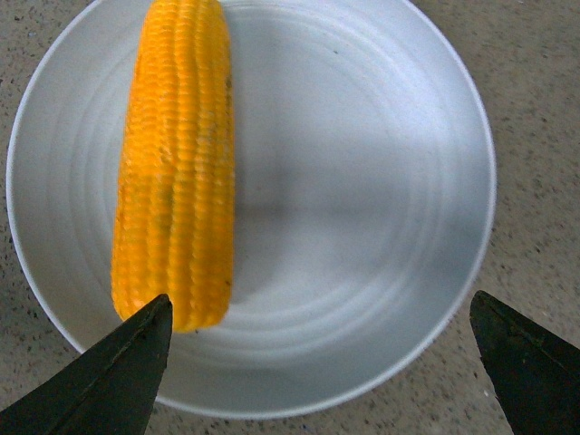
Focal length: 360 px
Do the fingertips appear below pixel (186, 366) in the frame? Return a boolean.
false
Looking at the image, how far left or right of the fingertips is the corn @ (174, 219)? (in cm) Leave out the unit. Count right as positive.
-5.3
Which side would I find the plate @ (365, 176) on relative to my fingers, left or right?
right
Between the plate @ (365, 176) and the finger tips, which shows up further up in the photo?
the plate @ (365, 176)
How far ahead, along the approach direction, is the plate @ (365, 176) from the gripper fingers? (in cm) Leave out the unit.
9.9
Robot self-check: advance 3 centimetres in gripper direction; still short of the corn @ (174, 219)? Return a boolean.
true
